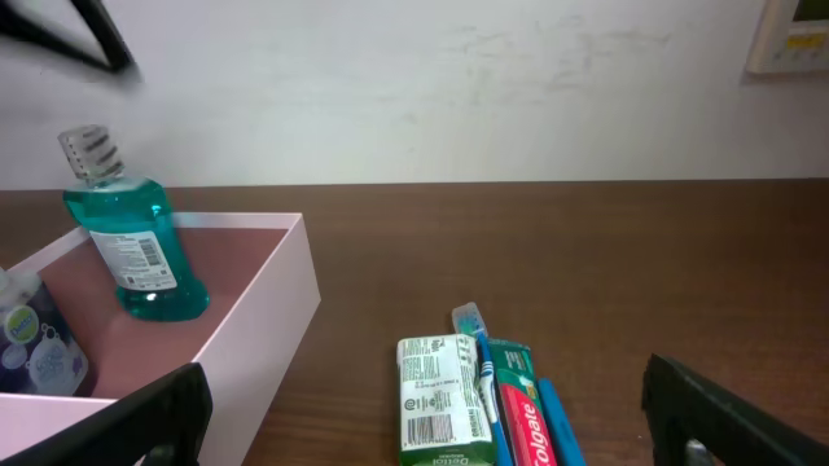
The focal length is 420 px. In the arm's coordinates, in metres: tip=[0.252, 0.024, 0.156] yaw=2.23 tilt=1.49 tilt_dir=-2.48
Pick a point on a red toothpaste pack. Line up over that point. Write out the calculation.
Red toothpaste pack: pixel (526, 427)
Going straight down, the gripper lands: below the picture
Offset right in the picture ≈ 0.061 m
Offset up in the picture ≈ 0.096 m
Picture right, in the arm's axes = (cos(yaw), sin(yaw)) = (cos(2.23), sin(2.23)) = (-0.612, 0.790)
Picture up, in the arm's axes = (-sin(yaw), cos(yaw)) = (-0.790, -0.612)
Move = offset right × picture right + offset up × picture up = 0.061 × (-0.612, 0.790) + 0.096 × (-0.790, -0.612) = (-0.113, -0.011) m
New position = tip + move = (0.252, 0.024) + (-0.113, -0.011) = (0.139, 0.013) m
Distance to move = √((-0.113)² + (-0.011)²) = 0.114 m
Lined up already (within 0.02 m)? 0.114 ≥ 0.02, so no
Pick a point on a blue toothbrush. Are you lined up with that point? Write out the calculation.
Blue toothbrush: pixel (488, 386)
Going straight down, the gripper lands: below the picture
Offset right in the picture ≈ 0.043 m
Offset up in the picture ≈ 0.130 m
Picture right, in the arm's axes = (cos(yaw), sin(yaw)) = (cos(2.23), sin(2.23)) = (-0.612, 0.790)
Picture up, in the arm's axes = (-sin(yaw), cos(yaw)) = (-0.790, -0.612)
Move = offset right × picture right + offset up × picture up = 0.043 × (-0.612, 0.790) + 0.130 × (-0.790, -0.612) = (-0.129, -0.046) m
New position = tip + move = (0.252, 0.024) + (-0.129, -0.046) = (0.123, -0.022) m
Distance to move = √((-0.129)² + (-0.046)²) = 0.137 m
Lined up (within 0.02 m)? 0.137 ≥ 0.02, so no
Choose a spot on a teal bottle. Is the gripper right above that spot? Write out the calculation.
Teal bottle: pixel (130, 246)
Going straight down, the gripper lands: below the picture
Offset right in the picture ≈ -0.230 m
Offset up in the picture ≈ 0.216 m
Picture right, in the arm's axes = (cos(yaw), sin(yaw)) = (cos(2.23), sin(2.23)) = (-0.612, 0.790)
Picture up, in the arm's axes = (-sin(yaw), cos(yaw)) = (-0.790, -0.612)
Move = offset right × picture right + offset up × picture up = -0.230 × (-0.612, 0.790) + 0.216 × (-0.790, -0.612) = (-0.030, -0.314) m
New position = tip + move = (0.252, 0.024) + (-0.030, -0.314) = (0.222, -0.290) m
Distance to move = √((-0.030)² + (-0.314)²) = 0.315 m
Lined up (within 0.02 m)? 0.315 ≥ 0.02, so no
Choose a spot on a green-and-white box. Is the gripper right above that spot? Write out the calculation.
Green-and-white box: pixel (441, 396)
Going straight down, the gripper lands: below the picture
Offset right in the picture ≈ 0.010 m
Offset up in the picture ≈ 0.110 m
Picture right, in the arm's axes = (cos(yaw), sin(yaw)) = (cos(2.23), sin(2.23)) = (-0.612, 0.790)
Picture up, in the arm's axes = (-sin(yaw), cos(yaw)) = (-0.790, -0.612)
Move = offset right × picture right + offset up × picture up = 0.010 × (-0.612, 0.790) + 0.110 × (-0.790, -0.612) = (-0.093, -0.059) m
New position = tip + move = (0.252, 0.024) + (-0.093, -0.059) = (0.159, -0.035) m
Distance to move = √((-0.093)² + (-0.059)²) = 0.110 m
Lined up (within 0.02 m)? 0.110 ≥ 0.02, so no
